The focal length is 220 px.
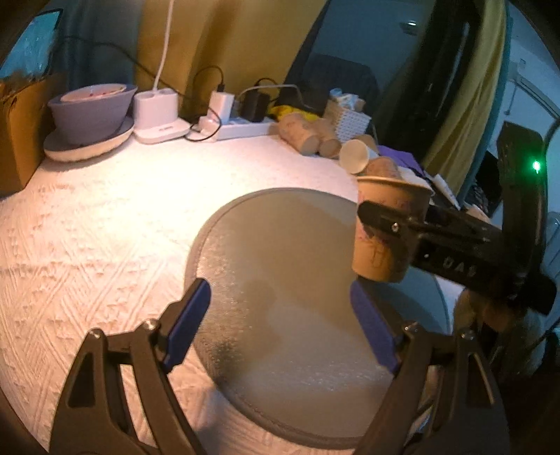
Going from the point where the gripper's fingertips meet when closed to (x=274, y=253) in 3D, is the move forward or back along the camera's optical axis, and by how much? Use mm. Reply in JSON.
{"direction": "forward", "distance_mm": 68}

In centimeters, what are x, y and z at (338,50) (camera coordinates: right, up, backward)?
(18.2, 53.7, -46.9)

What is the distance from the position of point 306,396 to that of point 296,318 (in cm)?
6.3

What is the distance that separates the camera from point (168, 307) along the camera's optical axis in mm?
83

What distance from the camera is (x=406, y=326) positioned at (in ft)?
0.23

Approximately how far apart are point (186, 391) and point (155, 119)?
15.36 inches

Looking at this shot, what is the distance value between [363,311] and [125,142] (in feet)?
1.25

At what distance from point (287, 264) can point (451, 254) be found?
0.452 feet

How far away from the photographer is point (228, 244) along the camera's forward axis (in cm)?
19.0

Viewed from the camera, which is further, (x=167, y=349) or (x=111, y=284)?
(x=111, y=284)

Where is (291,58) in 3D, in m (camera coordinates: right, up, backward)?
(0.030, 0.382, -0.379)

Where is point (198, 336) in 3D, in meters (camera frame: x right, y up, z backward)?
(-0.053, -0.073, -0.121)

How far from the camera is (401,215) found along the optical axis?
0.13 meters

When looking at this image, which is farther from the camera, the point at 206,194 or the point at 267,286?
the point at 206,194

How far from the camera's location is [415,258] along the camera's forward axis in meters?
0.10

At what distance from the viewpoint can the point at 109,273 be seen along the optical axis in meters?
0.13

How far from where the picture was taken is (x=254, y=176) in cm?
30.0

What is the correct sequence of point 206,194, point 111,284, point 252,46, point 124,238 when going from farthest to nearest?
point 252,46, point 206,194, point 124,238, point 111,284

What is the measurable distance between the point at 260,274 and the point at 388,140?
1168 millimetres

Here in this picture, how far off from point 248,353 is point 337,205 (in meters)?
0.24

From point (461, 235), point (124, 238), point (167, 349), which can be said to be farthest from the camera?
point (124, 238)

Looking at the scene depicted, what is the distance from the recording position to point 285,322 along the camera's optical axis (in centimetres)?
14.9

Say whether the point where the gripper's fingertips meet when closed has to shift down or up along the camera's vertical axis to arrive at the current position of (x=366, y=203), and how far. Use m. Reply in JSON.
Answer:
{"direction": "up", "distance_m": 0.052}

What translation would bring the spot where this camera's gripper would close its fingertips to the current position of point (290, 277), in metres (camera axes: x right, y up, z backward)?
(0.011, -0.010, -0.052)

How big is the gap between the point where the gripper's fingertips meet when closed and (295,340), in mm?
51

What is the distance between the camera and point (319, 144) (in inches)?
16.59

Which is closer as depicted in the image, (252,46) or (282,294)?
(282,294)
